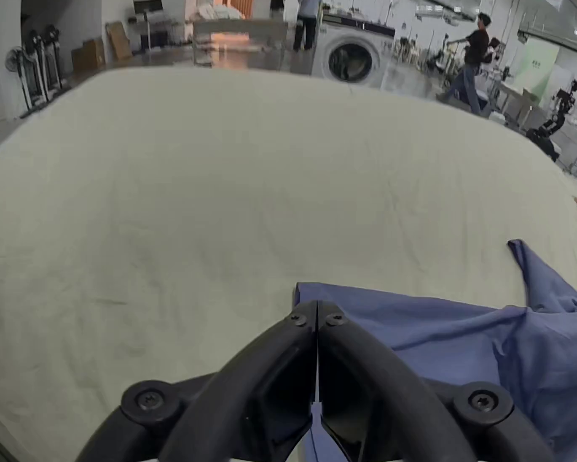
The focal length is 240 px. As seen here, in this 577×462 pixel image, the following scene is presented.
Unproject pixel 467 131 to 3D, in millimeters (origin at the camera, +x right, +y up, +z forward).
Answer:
(518, 277, 519)

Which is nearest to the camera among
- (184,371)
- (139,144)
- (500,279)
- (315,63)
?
(184,371)

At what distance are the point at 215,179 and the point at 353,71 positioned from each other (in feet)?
6.110

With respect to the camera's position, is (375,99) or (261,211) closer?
(261,211)

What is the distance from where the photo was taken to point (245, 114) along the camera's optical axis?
1.316 feet

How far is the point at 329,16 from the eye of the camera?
122.0 cm

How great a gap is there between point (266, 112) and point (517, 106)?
6403mm

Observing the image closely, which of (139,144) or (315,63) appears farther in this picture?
(315,63)

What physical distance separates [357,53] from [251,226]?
6.248 feet

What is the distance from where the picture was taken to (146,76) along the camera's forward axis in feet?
1.798

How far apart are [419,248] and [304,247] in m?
0.129

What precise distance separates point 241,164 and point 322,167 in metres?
0.110

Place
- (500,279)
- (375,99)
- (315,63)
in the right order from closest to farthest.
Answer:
(500,279) < (375,99) < (315,63)

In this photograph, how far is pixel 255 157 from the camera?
0.314 metres

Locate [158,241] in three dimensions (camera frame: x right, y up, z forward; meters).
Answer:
(-0.126, -0.014, 0.213)

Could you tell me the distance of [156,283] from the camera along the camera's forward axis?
187mm

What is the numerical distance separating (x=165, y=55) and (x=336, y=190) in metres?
4.860

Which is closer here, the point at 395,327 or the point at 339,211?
the point at 395,327

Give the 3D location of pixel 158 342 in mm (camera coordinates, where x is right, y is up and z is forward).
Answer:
(-100, -87, 156)

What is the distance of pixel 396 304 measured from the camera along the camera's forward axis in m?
0.154

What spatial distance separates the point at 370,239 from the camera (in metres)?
0.242

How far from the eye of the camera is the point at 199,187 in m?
0.266

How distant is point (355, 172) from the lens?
316 mm
